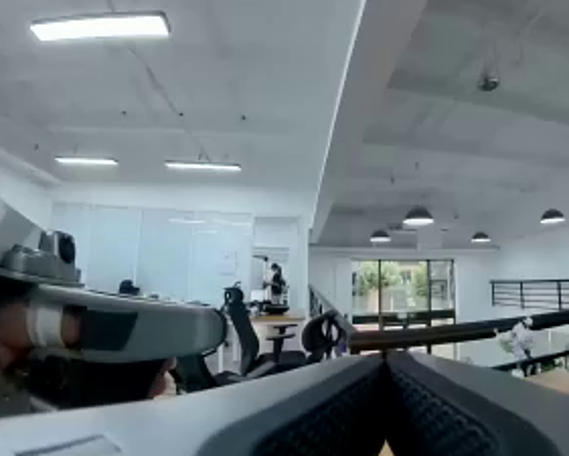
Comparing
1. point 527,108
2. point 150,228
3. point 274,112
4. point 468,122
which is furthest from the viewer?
point 150,228

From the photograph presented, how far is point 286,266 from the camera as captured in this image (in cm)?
625.2

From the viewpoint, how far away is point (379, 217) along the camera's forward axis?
7.294 metres

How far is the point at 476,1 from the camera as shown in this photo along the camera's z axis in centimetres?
193.3

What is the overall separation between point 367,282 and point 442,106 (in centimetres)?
451.3

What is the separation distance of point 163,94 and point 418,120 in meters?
3.787

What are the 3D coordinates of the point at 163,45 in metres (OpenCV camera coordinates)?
(-1.573, -2.100, 3.420)

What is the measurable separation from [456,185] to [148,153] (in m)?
6.718

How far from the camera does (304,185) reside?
6.317m

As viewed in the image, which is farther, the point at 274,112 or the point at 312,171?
the point at 312,171

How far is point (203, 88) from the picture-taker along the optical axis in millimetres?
4271

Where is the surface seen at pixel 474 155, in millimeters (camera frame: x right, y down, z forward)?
(3397, -1340, 4687)

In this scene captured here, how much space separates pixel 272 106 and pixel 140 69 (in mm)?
1927

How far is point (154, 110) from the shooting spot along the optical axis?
195.23 inches

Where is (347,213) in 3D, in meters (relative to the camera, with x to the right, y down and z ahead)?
(1.506, -0.342, 7.383)

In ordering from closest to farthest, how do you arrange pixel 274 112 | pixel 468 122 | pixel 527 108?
pixel 527 108, pixel 468 122, pixel 274 112

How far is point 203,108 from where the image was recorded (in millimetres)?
4813

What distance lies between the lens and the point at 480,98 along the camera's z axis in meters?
3.282

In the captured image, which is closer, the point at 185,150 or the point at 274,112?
the point at 274,112

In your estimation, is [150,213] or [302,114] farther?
[150,213]

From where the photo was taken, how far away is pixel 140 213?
19.988 ft

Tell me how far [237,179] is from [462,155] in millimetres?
4433

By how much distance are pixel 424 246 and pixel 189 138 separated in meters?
5.555
